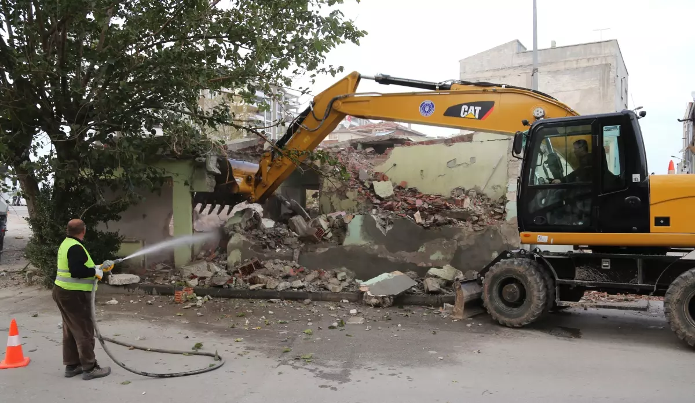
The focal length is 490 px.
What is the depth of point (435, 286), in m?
8.484
